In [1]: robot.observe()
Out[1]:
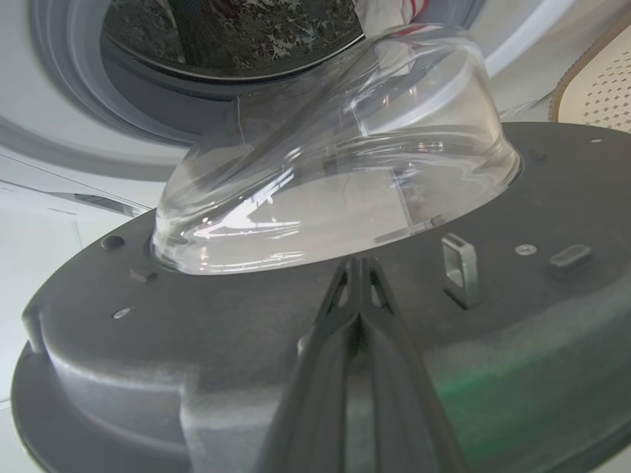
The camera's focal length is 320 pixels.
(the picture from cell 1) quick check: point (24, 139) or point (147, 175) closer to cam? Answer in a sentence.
It's point (24, 139).
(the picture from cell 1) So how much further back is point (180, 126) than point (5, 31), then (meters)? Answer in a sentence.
My estimate is 0.146 m.
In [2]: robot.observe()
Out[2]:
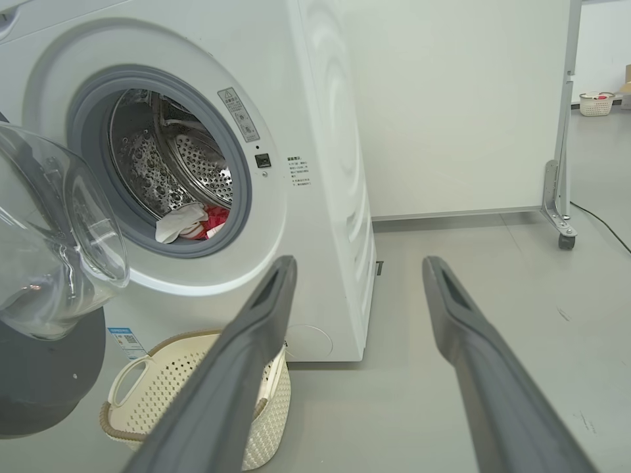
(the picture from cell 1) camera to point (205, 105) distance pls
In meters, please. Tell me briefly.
Roughly 0.308 m.
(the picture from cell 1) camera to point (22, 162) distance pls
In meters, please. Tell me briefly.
0.230 m from the camera.
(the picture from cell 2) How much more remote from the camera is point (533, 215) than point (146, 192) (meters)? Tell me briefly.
by 0.427 m
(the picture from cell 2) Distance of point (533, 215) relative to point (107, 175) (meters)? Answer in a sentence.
That's roughly 1.229 m.
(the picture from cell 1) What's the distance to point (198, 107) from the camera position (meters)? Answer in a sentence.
The depth is 0.300 m.
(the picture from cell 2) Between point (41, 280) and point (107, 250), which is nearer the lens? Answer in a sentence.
Point (41, 280) is the nearer one.
